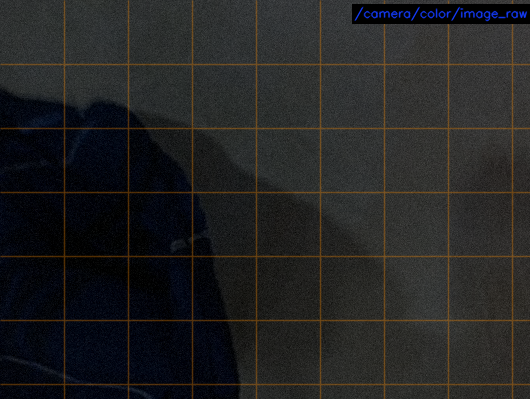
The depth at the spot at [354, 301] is 7.6 inches.
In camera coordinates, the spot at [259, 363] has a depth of 7.6 inches.
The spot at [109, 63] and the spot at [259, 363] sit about 5.3 inches from each other.
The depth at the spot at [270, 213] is 7.8 inches.
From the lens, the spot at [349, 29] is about 8.0 inches away.
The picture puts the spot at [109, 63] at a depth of 8.4 inches.
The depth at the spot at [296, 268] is 7.7 inches.
